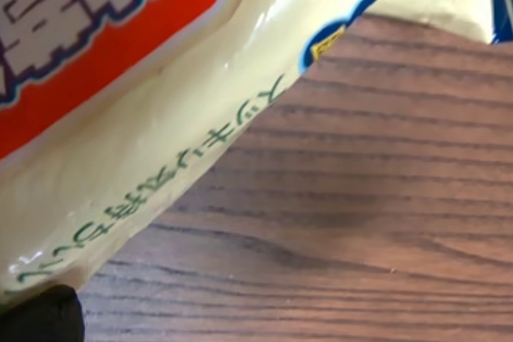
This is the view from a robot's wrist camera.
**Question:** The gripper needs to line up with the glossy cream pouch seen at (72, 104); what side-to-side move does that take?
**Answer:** 3.7cm to the left

